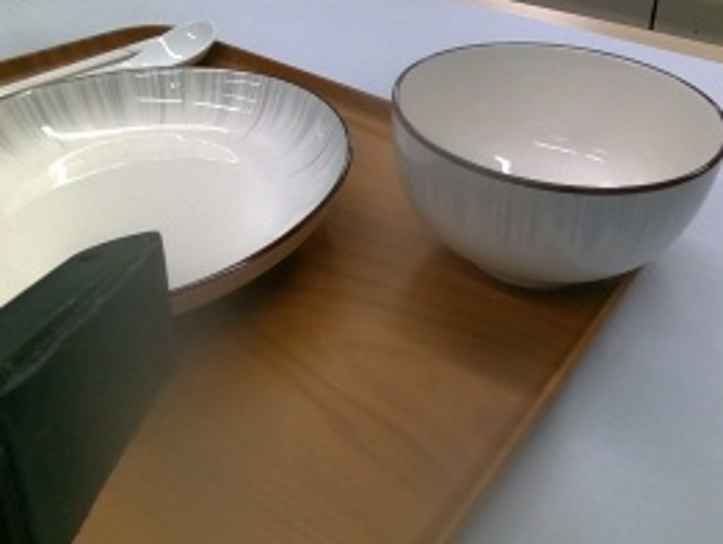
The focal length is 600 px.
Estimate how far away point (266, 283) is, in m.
0.223
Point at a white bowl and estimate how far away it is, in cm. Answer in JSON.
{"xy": [561, 167], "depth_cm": 26.6}
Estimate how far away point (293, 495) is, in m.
0.158
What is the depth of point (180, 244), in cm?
23.8
